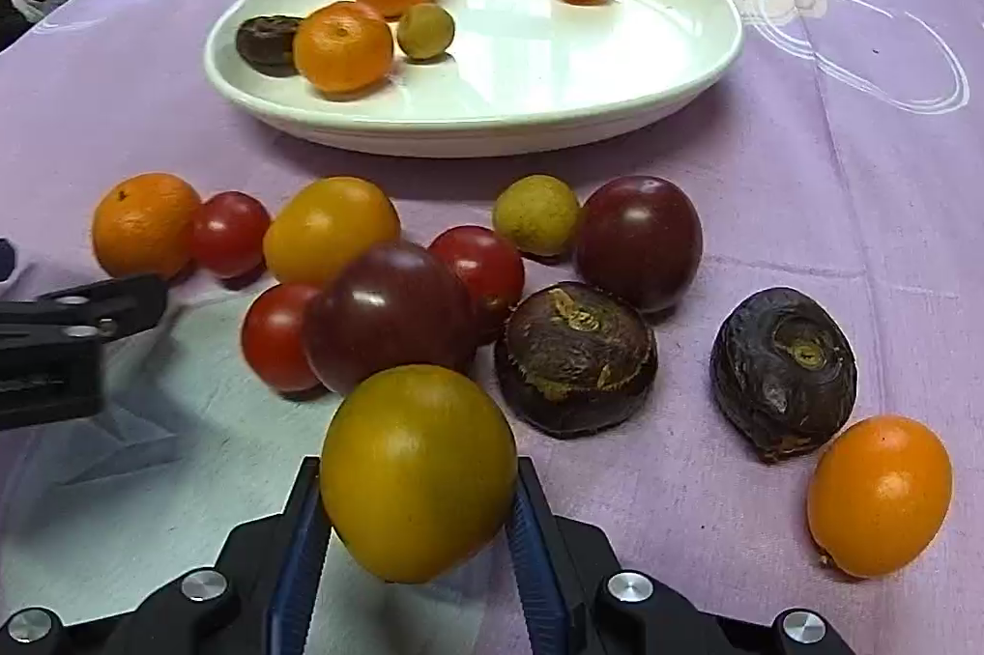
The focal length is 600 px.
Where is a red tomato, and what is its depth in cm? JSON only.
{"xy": [482, 261], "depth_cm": 15.8}
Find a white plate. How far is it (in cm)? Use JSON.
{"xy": [536, 69], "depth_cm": 24.8}
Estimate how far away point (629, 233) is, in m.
0.149
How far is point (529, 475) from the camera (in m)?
0.110
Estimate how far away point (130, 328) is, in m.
0.166
